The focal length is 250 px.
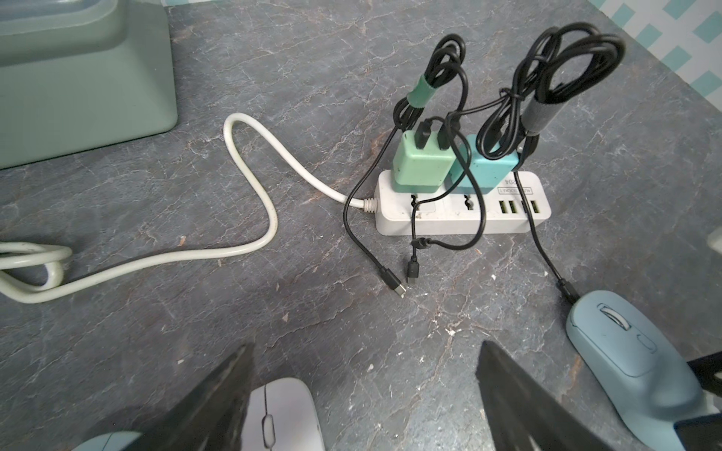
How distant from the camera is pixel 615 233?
10.27 inches

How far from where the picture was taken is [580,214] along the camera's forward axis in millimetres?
266

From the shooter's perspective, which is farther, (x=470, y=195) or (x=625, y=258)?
(x=625, y=258)

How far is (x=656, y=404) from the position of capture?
17.6 centimetres

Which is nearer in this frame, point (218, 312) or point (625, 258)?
point (218, 312)

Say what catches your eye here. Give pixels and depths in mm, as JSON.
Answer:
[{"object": "white power strip", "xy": [461, 218], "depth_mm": 216}, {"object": "white mouse", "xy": [281, 413], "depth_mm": 159}]

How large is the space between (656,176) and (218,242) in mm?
485

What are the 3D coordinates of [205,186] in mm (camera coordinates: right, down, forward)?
(-149, -28, 237)

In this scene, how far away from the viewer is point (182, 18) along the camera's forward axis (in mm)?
330

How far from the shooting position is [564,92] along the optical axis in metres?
0.144

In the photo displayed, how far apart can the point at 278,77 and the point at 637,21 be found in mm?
629

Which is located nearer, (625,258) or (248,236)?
(248,236)

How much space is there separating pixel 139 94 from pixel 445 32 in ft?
1.265

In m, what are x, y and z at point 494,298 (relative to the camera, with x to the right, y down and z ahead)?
(0.114, 0.066, 0.221)

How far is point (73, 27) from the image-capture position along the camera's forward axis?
0.149 m

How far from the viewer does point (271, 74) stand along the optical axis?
0.304m

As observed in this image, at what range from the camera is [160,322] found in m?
0.189

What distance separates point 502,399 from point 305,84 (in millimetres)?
325
